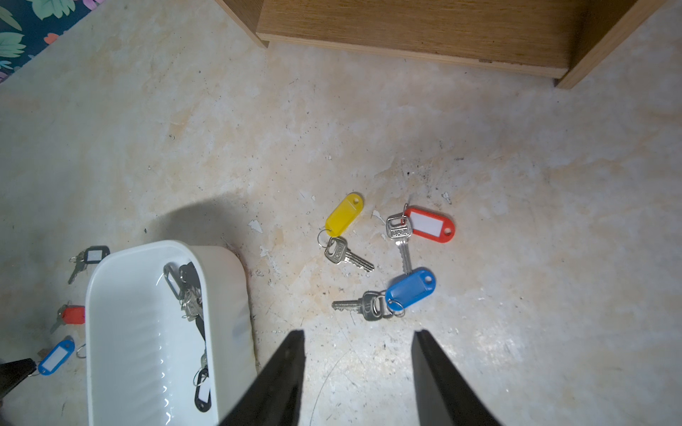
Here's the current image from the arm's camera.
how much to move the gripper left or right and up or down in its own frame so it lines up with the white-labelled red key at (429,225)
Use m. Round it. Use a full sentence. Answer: The in-plane displacement from the gripper axis to the white-labelled red key at (429,225) amounts to 0.07 metres right and 0.02 metres down.
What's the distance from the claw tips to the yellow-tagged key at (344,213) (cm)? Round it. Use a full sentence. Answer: The Euclidean distance from the gripper fingertips to the yellow-tagged key at (344,213) is 15 centimetres.
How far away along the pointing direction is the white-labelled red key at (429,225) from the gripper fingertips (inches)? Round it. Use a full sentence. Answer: Along the tool axis, the white-labelled red key at (429,225) sits beyond the tool tip by 5 inches.
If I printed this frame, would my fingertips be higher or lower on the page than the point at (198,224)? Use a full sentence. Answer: The fingertips are lower in the frame.
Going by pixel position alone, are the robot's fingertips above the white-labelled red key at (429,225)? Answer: No.
